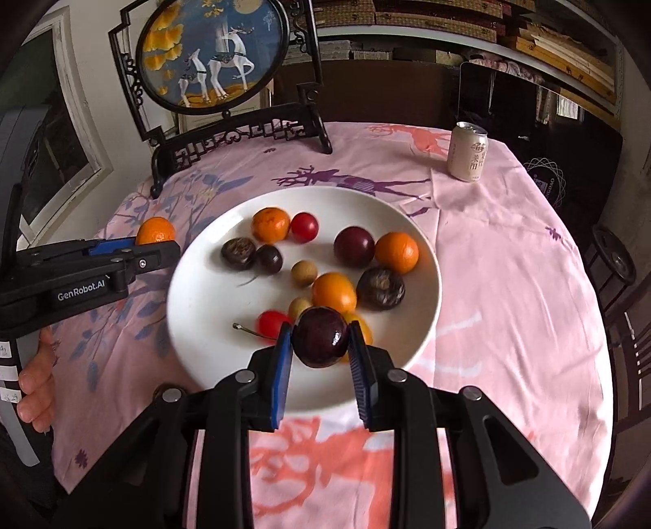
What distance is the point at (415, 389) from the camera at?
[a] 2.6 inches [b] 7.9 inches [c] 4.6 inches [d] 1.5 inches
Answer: a
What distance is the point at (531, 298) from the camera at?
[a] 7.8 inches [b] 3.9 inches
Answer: a
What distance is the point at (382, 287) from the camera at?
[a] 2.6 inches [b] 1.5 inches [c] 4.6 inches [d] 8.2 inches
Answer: d
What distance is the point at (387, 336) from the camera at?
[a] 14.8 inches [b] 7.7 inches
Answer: b
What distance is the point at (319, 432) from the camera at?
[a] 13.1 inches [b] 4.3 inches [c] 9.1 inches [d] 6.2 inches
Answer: d
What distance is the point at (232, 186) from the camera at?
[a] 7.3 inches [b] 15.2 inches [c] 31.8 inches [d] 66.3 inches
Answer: b
